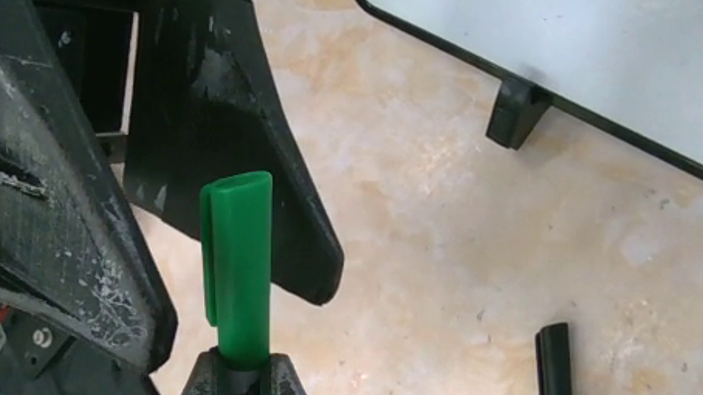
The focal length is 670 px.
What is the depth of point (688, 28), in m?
0.227
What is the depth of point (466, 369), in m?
0.312
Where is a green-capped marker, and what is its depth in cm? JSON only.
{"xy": [239, 194], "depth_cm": 12.2}
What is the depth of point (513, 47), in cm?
28.5
